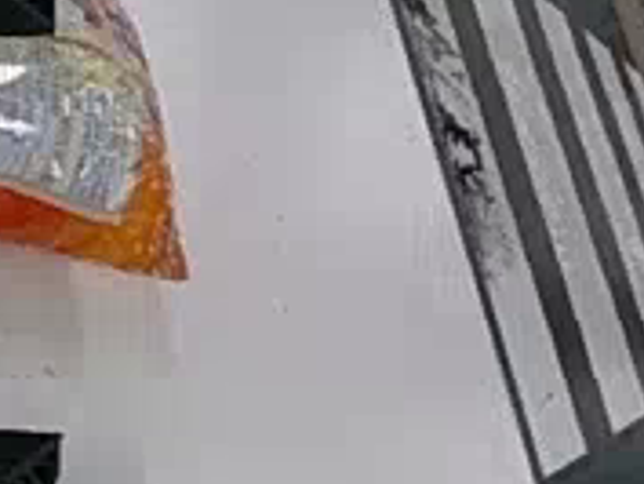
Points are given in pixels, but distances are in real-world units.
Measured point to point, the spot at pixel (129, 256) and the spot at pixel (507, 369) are 2.24 metres apart.
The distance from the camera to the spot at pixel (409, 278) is 0.53 metres.
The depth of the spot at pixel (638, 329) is 3.69 metres.
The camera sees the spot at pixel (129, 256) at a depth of 0.30 metres.
